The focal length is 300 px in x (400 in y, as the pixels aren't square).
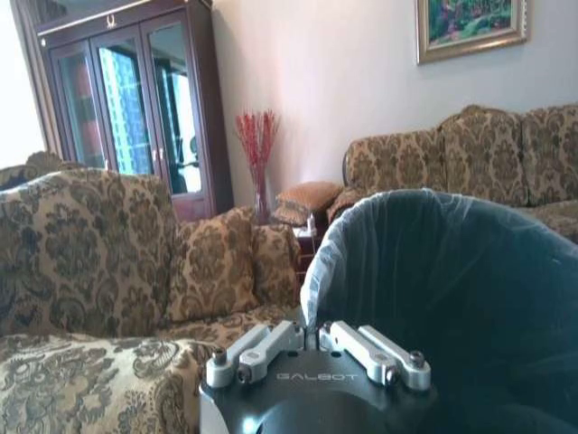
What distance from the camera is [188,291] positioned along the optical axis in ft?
4.27

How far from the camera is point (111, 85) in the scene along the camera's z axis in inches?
103.67

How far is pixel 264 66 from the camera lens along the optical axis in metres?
2.71

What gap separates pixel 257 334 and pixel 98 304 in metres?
1.11

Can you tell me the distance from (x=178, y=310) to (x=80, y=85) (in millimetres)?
2373

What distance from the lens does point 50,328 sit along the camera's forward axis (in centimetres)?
85.9

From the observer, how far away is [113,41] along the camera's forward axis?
2.52 metres

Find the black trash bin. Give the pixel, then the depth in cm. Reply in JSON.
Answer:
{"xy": [452, 280], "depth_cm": 23.7}

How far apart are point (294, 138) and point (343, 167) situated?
1.714 ft

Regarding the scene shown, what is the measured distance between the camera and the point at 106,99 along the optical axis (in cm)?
265.1

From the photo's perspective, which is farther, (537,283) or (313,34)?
(313,34)

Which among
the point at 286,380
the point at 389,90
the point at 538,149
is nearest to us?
the point at 286,380

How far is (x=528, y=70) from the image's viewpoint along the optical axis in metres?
2.28

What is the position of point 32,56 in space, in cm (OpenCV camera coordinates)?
(-234.5, -109.5, 264.2)

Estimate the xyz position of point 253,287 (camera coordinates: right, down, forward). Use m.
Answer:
(-0.183, 0.238, 1.377)

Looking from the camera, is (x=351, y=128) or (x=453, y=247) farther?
(x=351, y=128)

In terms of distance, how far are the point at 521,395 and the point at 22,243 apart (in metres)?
1.15

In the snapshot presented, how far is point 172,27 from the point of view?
7.870 ft
